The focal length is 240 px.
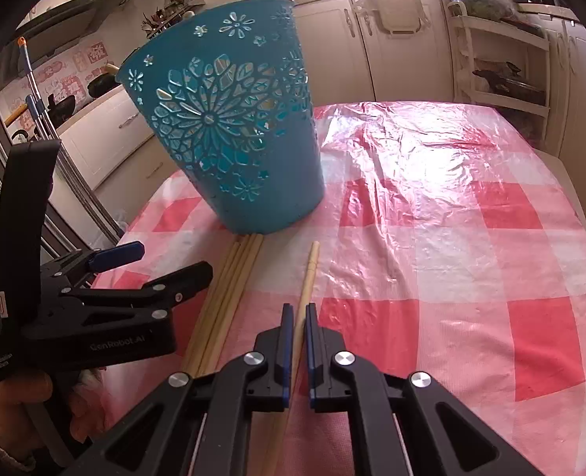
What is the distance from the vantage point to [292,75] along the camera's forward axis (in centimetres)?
12.1

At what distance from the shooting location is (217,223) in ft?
0.724

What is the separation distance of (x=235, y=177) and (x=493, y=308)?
0.170m

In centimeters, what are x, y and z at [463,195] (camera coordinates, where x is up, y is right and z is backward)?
(3.6, 13.1, -15.2)

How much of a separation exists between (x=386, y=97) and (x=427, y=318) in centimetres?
109.0

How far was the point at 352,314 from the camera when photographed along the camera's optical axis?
0.398 feet

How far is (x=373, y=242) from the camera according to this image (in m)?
0.150

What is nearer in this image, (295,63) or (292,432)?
(292,432)

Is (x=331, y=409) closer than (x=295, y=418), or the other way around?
(x=331, y=409)

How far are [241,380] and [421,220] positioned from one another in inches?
5.76

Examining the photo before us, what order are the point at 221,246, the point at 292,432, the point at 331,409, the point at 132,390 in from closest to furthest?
1. the point at 331,409
2. the point at 292,432
3. the point at 132,390
4. the point at 221,246

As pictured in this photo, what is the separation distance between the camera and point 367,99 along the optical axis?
935 millimetres

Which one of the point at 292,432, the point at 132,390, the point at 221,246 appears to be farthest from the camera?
the point at 221,246

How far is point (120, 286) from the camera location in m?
0.204

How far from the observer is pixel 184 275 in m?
0.133

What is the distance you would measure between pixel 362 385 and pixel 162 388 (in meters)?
0.061

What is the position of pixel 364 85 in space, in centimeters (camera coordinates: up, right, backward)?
(68.3, 30.9, -88.6)

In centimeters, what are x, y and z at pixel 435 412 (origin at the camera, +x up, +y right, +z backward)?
(-4.7, 3.9, -4.5)

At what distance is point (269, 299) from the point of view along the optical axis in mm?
145

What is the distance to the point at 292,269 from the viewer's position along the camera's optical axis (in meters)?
0.156

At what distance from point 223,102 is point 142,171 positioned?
127.2cm

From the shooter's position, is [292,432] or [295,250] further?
[295,250]

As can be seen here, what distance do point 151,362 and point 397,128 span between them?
0.334 meters
